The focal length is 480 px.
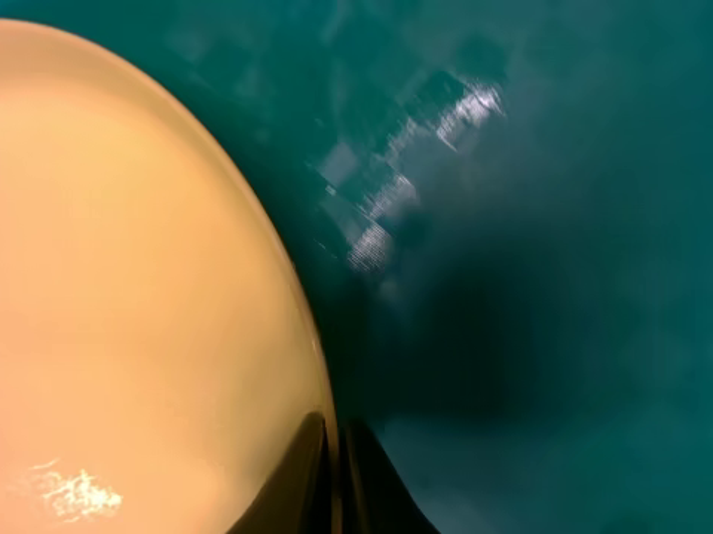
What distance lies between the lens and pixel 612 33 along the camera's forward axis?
11.2cm

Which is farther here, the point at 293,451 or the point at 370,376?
the point at 370,376

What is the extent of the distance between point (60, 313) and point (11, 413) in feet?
0.106

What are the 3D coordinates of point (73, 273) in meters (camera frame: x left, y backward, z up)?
(0.076, -0.125, -0.002)

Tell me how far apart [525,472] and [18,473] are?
13.5cm

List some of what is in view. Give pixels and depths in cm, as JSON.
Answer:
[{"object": "plate", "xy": [70, 254], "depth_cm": 12.4}, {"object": "tray floor", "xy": [575, 223], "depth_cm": 11.4}]

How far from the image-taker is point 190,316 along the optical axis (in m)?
0.121

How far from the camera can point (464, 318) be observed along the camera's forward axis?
0.387ft

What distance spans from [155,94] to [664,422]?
0.147m

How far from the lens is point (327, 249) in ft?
0.397

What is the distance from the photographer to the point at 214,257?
0.119 meters

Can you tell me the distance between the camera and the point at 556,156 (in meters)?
0.114

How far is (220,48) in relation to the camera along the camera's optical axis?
0.123 m

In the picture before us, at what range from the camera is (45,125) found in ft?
0.399

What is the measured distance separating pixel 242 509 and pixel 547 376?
81 mm

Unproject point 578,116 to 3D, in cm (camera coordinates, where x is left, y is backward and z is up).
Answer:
(-5.1, -11.3, 3.5)
